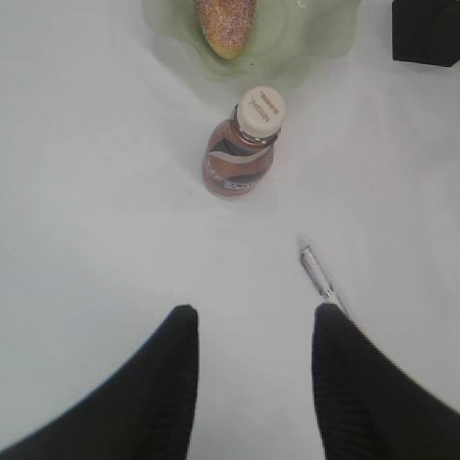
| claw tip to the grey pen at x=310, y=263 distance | 34.7 cm |
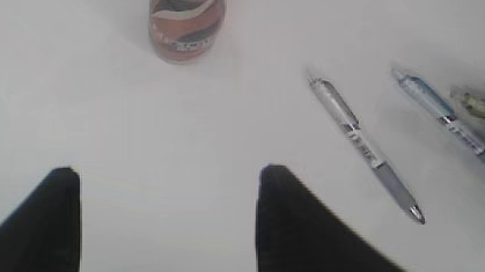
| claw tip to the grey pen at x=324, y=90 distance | 37.9 cm |
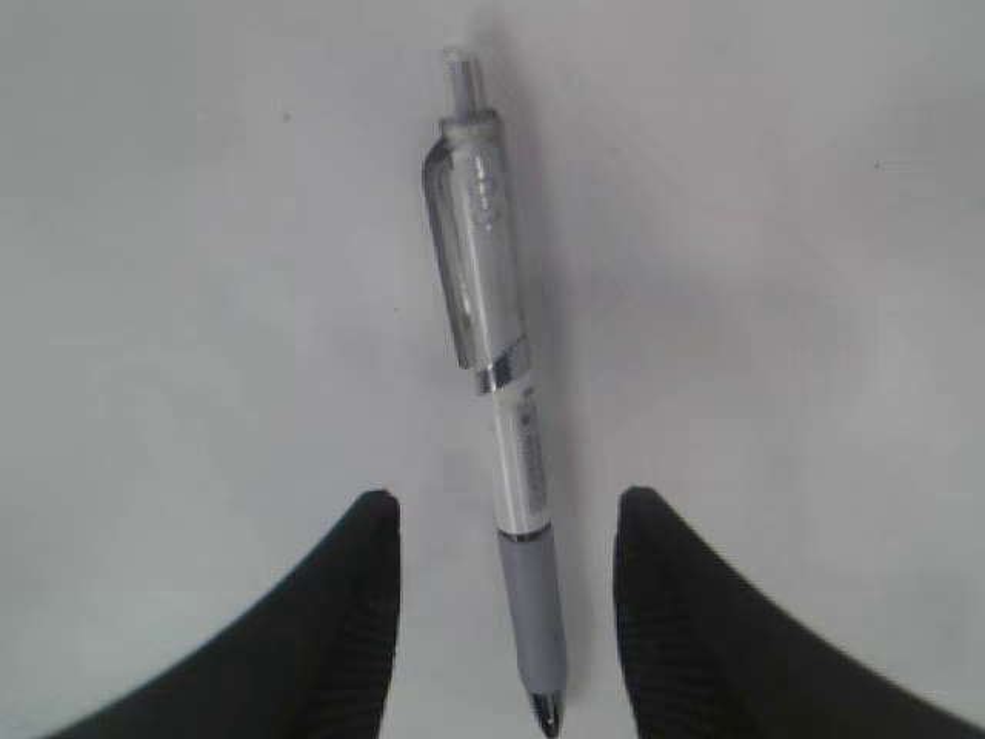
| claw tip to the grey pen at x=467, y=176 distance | 6.6 cm |
